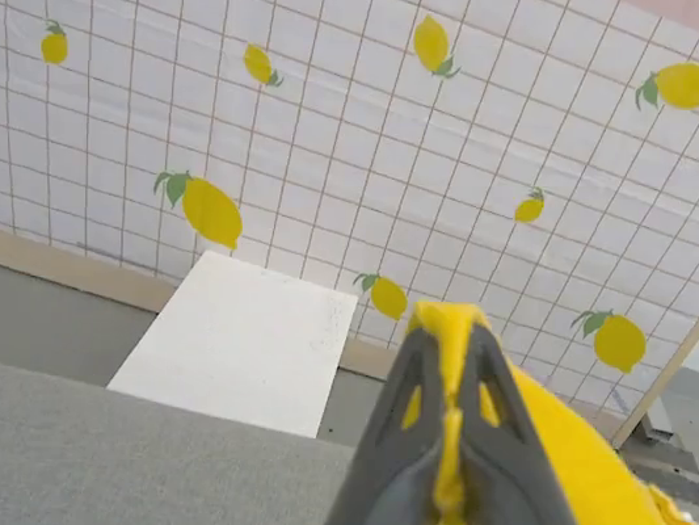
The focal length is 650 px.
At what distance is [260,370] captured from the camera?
0.751 m

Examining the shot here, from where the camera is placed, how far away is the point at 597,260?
80.8cm

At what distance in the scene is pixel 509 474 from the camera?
0.073 metres

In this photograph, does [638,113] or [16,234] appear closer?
[638,113]

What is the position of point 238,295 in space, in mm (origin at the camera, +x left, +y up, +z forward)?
(143, -43, 851)

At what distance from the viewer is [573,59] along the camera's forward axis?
0.687 meters

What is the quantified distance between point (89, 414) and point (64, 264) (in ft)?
2.053

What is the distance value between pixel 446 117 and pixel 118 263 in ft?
1.660

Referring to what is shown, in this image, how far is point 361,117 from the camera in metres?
0.765

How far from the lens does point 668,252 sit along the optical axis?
78.5cm

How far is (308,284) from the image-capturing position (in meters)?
0.904

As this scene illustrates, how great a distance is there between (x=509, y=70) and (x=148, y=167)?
461 mm

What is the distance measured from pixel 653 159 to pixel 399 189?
30.8 cm

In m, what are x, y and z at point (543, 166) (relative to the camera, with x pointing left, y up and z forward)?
(-0.234, 0.118, 0.757)

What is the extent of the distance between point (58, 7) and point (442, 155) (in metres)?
0.459

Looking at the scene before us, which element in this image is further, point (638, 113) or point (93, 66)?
point (93, 66)

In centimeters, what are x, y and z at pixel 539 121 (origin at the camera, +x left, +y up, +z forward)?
(-22.0, 16.5, 72.9)

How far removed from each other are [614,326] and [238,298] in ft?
1.690

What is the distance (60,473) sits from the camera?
0.351 m

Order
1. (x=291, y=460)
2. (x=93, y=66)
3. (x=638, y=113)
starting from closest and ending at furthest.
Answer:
1. (x=291, y=460)
2. (x=638, y=113)
3. (x=93, y=66)

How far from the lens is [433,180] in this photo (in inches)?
31.13

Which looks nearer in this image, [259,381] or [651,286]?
[259,381]

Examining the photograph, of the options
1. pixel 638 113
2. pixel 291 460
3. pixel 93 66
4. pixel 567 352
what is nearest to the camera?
pixel 291 460
